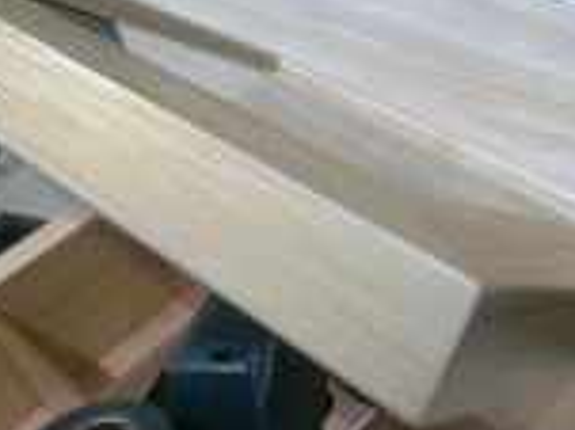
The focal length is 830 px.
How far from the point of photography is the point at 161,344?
0.357 meters

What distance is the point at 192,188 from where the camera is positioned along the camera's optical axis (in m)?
0.083

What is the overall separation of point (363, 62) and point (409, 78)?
0.032 meters

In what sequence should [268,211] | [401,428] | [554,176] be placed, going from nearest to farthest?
[268,211] → [401,428] → [554,176]

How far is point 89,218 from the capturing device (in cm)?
32.2

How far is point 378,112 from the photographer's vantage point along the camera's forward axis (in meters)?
0.333

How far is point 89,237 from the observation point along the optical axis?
0.323 metres

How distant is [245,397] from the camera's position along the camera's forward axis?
0.072 metres

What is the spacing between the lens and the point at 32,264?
0.311m

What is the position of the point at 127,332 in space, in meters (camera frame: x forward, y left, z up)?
(0.357, 0.065, -0.049)

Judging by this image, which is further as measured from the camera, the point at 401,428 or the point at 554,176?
the point at 554,176

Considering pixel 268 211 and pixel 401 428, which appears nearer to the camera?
pixel 268 211

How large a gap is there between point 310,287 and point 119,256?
0.272 m

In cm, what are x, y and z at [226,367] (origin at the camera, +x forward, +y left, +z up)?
(7.3, 0.5, -1.3)

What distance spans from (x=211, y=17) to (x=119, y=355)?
28.0 centimetres

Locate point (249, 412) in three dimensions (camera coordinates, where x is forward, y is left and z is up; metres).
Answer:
(0.073, 0.003, -0.017)

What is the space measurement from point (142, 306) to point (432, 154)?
0.450 feet

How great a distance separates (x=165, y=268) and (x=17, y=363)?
0.237ft

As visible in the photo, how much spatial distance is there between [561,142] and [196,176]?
0.375 metres

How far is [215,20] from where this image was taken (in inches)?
22.00

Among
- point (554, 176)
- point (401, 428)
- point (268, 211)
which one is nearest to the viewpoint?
point (268, 211)

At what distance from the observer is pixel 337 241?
72 mm
